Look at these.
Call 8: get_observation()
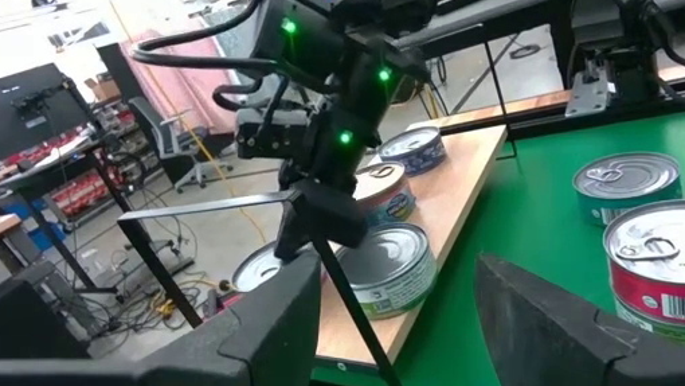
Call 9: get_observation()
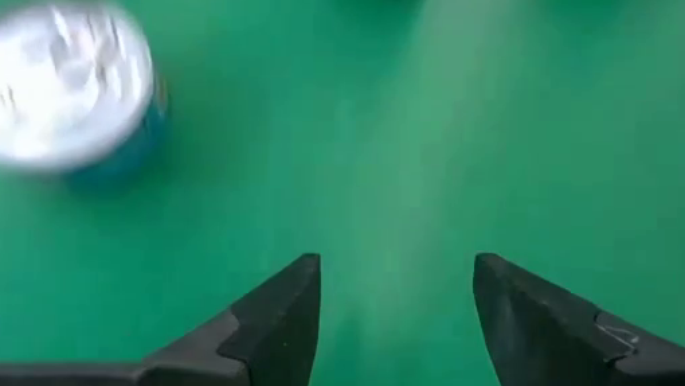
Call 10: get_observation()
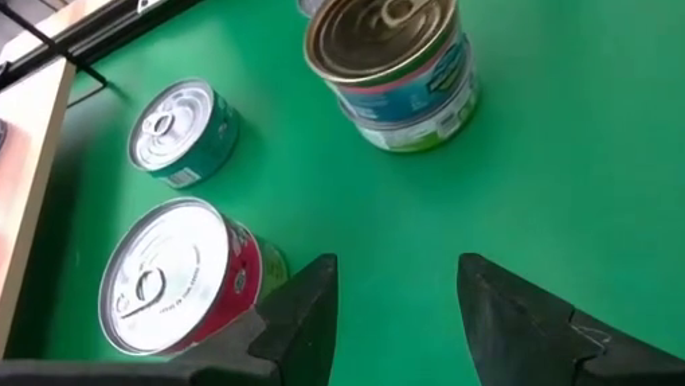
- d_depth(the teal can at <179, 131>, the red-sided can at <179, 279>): 11 centimeters.
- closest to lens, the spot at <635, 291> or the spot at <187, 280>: The spot at <635, 291>.
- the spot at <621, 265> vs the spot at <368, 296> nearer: The spot at <621, 265>.
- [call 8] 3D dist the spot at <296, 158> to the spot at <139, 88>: 514 centimeters.
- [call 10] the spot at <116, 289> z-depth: 25 centimeters.
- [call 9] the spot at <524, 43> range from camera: 26 centimeters.
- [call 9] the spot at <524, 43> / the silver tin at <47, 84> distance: 25 centimeters.
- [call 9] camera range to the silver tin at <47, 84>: 19 centimeters.
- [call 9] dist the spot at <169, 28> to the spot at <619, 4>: 28 centimeters.
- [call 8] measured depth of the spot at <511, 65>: 372 centimeters.
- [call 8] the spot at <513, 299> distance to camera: 8 centimeters.
